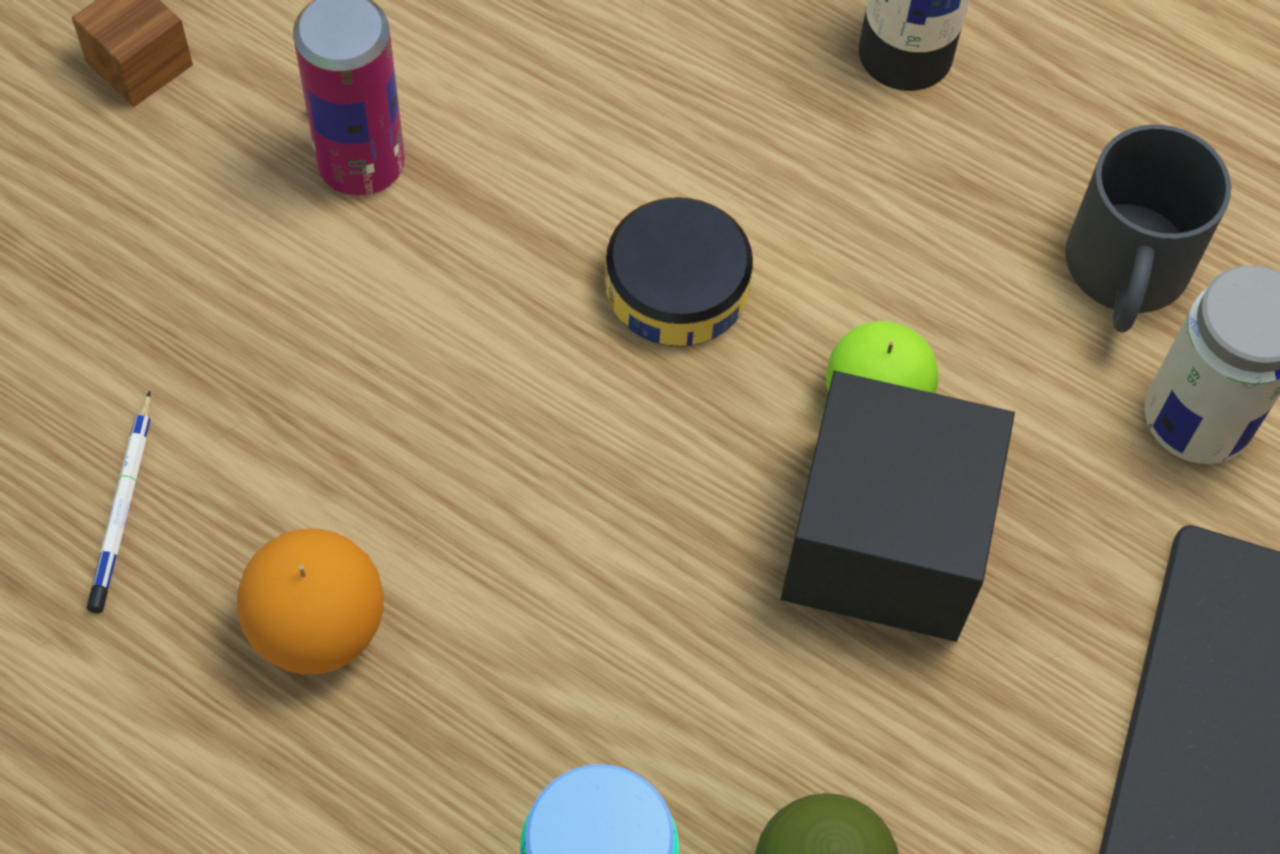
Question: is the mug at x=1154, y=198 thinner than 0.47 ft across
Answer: Yes.

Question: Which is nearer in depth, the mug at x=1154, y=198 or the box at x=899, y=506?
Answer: box

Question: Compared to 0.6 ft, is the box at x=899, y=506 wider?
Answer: No.

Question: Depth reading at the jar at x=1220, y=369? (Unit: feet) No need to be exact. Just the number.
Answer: 4

